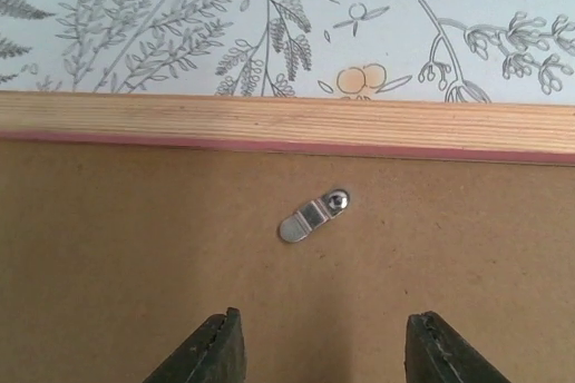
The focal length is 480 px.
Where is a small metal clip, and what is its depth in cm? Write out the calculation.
Pixel: (327, 206)
Edges: (281, 237), (347, 191)
Size in the image = √((347 - 281)² + (237 - 191)²) = 80 px
True size ≈ 2.4 cm
Depth = focal length · true size / size in the image = 480 · 2.4 / 80 = 14.4 cm
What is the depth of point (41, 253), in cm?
15.4
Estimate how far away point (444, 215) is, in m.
0.144
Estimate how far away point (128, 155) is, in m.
0.158
